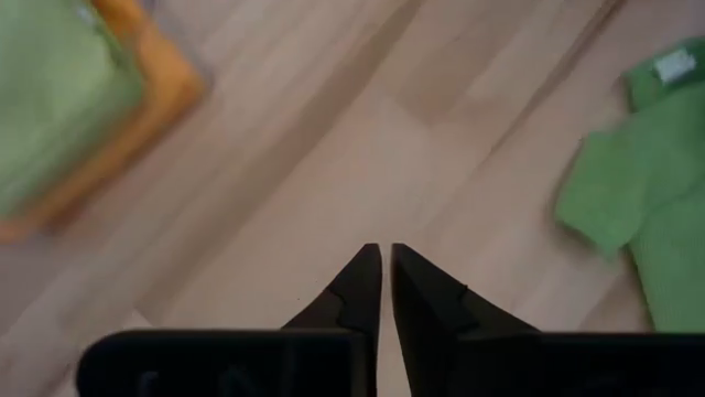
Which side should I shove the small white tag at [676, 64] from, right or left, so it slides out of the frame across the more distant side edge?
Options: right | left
right
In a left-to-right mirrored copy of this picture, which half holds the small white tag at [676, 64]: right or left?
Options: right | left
left
